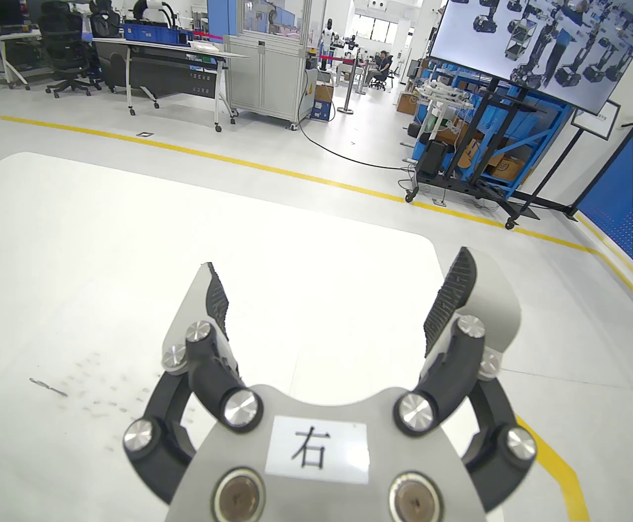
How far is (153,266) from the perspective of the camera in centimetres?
35.0

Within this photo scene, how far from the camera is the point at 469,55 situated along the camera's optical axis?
157.8 cm

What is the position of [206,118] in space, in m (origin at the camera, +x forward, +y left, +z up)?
(2.994, 1.462, 1.705)

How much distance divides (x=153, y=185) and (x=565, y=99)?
268.4cm

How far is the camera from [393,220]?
1.877 m

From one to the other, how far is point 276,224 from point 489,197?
249.9cm

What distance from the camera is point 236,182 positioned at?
1979 millimetres

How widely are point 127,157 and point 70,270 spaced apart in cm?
231.6

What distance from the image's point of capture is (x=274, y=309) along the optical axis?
0.333m

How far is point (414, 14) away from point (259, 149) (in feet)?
17.922

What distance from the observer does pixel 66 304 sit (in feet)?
0.929

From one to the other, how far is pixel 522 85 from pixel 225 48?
305.2 centimetres

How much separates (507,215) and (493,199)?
0.667 feet

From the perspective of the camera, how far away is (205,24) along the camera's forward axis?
5.423 meters

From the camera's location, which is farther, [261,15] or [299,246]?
[261,15]

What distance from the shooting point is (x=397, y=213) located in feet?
6.413

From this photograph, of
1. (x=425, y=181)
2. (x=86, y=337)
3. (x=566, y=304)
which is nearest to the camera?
(x=86, y=337)

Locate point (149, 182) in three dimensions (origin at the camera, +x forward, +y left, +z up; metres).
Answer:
(0.507, 0.376, 0.147)

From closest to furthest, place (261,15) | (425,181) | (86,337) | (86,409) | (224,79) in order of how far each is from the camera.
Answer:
1. (86,409)
2. (86,337)
3. (425,181)
4. (261,15)
5. (224,79)

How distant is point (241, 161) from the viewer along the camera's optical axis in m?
2.271

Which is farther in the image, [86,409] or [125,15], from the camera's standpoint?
[125,15]

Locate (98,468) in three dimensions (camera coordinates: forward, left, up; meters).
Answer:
(0.182, 0.202, -0.201)

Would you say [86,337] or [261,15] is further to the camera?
[261,15]
